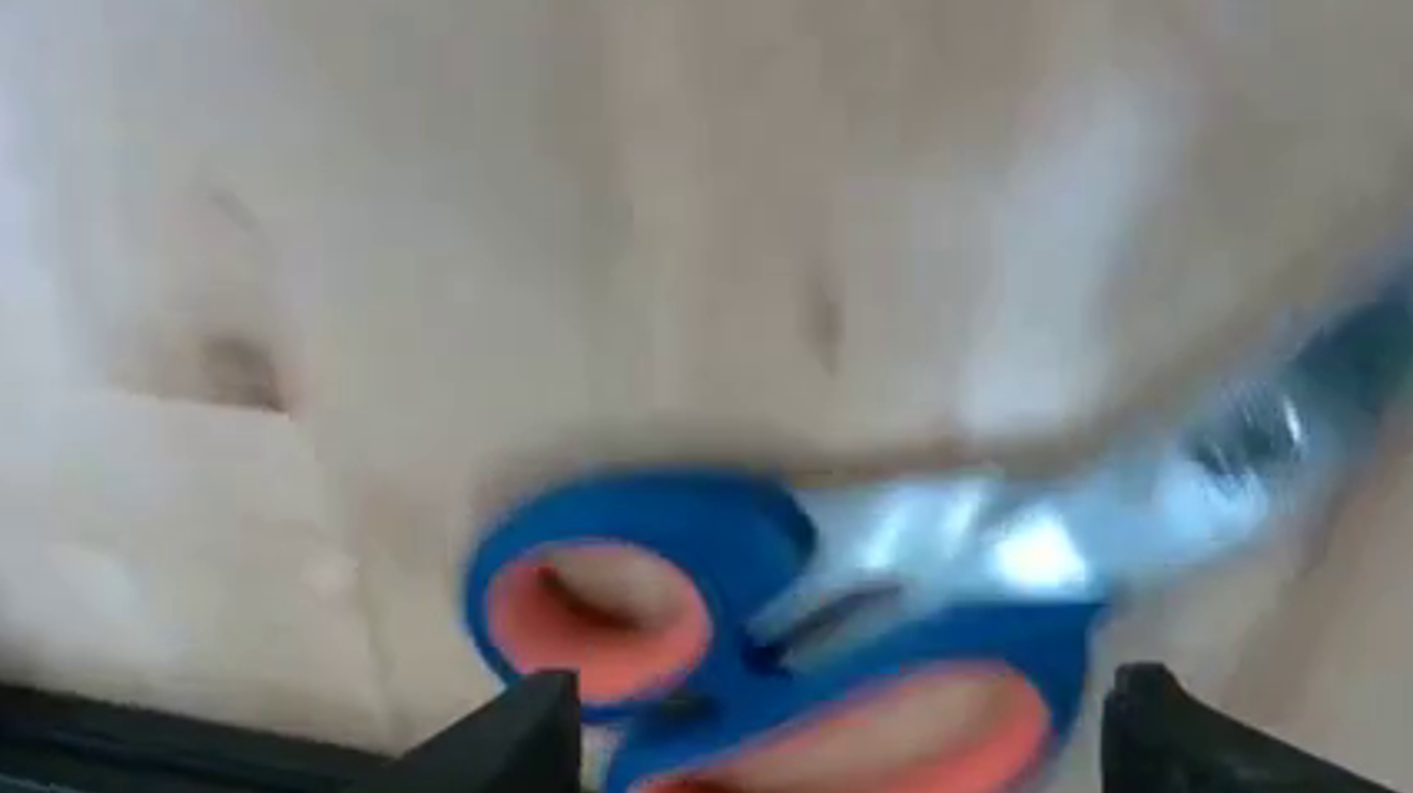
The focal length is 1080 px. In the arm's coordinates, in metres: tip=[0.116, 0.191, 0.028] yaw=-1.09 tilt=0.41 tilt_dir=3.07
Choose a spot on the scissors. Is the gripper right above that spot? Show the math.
Scissors: at (854, 595)
Going straight down, the gripper lands at: (893, 491)
Gap right in the image ≈ -0.004 m
Gap up in the image ≈ -0.018 m
Image right, in the arm's axes = (cos(yaw), sin(yaw)) = (cos(-1.09), sin(-1.09)) = (0.462, -0.887)
Image up, in the arm's axes = (-sin(yaw), cos(yaw)) = (0.887, 0.462)
Move = gap right × image right + gap up × image up = -0.004 × (0.462, -0.887) + (-0.018) × (0.887, 0.462) = (-0.018, -0.005) m
New position = tip + move = (0.116, 0.191) + (-0.018, -0.005) = (0.098, 0.186) m
Distance to move = √((-0.018)² + (-0.005)²) = 0.019 m
Lined up (within 0.02 m)? 0.019 < 0.02, so yes
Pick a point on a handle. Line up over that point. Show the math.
Handle: at (708, 529)
Going straight down, the gripper lands at: (893, 491)
Gap right in the image ≈ -0.023 m
Gap up in the image ≈ -0.006 m
Image right, in the arm's axes = (cos(yaw), sin(yaw)) = (cos(-1.09), sin(-1.09)) = (0.462, -0.887)
Image up, in the arm's axes = (-sin(yaw), cos(yaw)) = (0.887, 0.462)
Move = gap right × image right + gap up × image up = -0.023 × (0.462, -0.887) + (-0.006) × (0.887, 0.462) = (-0.016, 0.018) m
New position = tip + move = (0.116, 0.191) + (-0.016, 0.018) = (0.100, 0.209) m
Distance to move = √((-0.016)² + 0.018²) = 0.024 m
Lined up already (within 0.02 m)? 0.024 ≥ 0.02, so no
